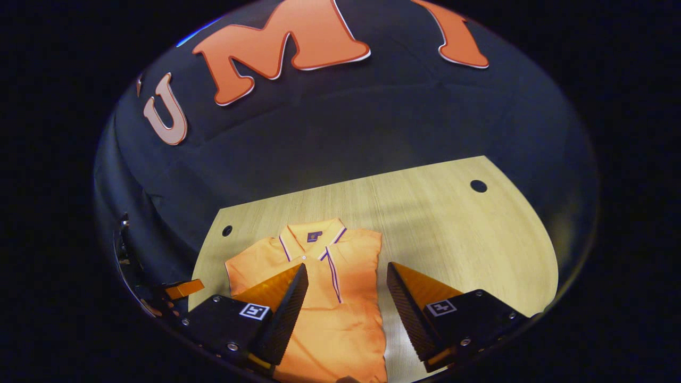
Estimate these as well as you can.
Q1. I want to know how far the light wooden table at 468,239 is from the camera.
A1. 273 millimetres

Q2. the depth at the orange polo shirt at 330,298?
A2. 267 millimetres

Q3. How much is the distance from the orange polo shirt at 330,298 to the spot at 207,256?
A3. 458 millimetres

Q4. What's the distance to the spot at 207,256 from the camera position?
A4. 411 millimetres

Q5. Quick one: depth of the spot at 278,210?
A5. 503 millimetres

